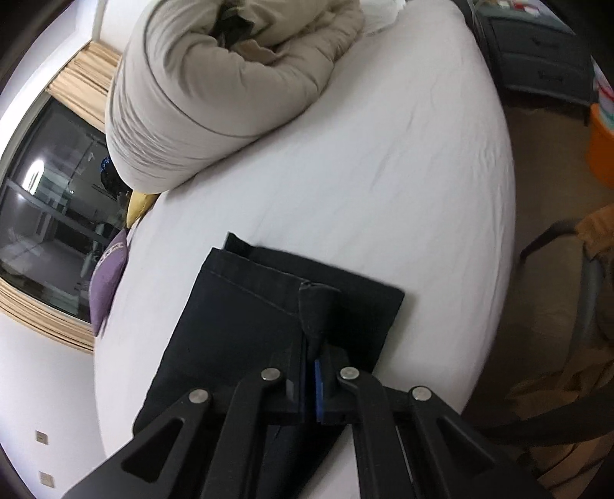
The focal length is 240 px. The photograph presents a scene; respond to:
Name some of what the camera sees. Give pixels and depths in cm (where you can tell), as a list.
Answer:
- pants [246, 307]: 16.0 cm
- rolled beige duvet [215, 96]: 20.8 cm
- dark nightstand [537, 58]
- white bed [384, 173]: 15.2 cm
- chair [588, 296]

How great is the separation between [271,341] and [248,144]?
314mm

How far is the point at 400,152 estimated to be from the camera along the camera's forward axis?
15.1 centimetres

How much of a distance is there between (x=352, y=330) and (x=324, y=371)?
0.040 meters

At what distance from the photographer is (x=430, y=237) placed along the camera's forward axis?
0.380 feet

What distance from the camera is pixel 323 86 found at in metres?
0.266

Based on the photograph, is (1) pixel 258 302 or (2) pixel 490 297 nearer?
(2) pixel 490 297

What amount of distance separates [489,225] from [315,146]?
0.181m

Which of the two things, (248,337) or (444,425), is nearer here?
(444,425)

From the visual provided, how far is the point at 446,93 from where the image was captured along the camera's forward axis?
143mm

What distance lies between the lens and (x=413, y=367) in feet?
0.316

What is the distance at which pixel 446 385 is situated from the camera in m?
0.083

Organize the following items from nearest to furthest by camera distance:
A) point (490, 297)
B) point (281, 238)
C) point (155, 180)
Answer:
point (490, 297), point (281, 238), point (155, 180)

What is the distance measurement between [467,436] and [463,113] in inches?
8.19

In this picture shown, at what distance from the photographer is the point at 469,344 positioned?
0.277 feet

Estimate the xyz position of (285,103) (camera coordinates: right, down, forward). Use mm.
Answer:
(-29, -212, 249)

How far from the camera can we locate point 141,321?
34.1cm

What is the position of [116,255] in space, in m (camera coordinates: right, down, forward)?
(-0.826, -0.052, 0.767)
